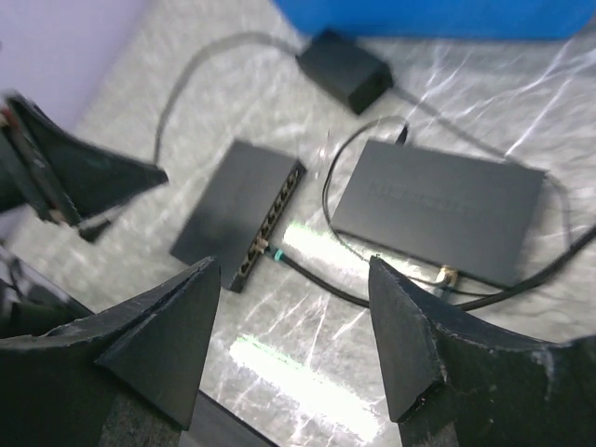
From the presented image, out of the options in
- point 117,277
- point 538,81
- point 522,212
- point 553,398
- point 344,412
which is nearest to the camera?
point 553,398

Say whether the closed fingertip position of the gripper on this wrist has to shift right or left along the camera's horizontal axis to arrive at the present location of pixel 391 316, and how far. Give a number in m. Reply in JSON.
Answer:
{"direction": "right", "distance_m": 0.030}

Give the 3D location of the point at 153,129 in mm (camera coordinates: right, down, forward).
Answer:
(-234, -141, 564)

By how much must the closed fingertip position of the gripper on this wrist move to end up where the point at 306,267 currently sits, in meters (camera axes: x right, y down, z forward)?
(0.007, 0.028, 0.222)

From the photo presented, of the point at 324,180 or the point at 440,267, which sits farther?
the point at 324,180

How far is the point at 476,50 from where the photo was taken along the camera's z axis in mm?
381

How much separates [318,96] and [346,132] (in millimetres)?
72

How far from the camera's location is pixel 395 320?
10.2cm

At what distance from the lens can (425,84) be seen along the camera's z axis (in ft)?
1.285

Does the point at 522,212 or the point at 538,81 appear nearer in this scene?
the point at 522,212

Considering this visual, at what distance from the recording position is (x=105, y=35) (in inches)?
27.74

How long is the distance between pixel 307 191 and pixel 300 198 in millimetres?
12

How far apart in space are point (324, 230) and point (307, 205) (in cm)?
3.7

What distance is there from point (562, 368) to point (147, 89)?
0.684 m

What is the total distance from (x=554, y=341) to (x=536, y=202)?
4.09 inches

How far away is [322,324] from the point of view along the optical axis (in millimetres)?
343

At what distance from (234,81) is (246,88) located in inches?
1.23

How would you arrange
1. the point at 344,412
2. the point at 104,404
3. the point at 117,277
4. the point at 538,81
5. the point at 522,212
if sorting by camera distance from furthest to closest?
the point at 117,277 > the point at 538,81 > the point at 344,412 > the point at 522,212 > the point at 104,404

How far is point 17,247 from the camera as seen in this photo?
60.3 cm

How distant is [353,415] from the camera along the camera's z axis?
30.4 cm

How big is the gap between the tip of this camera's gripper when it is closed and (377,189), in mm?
211

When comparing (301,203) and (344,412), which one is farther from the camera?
(301,203)

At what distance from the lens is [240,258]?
1.241ft

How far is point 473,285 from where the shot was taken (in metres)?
0.302

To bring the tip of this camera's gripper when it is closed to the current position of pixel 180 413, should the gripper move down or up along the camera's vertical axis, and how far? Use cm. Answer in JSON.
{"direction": "down", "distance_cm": 3.7}

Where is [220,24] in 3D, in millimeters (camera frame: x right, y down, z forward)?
(-138, -320, 592)

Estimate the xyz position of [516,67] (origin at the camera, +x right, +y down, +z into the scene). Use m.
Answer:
(0.208, -0.151, 0.356)
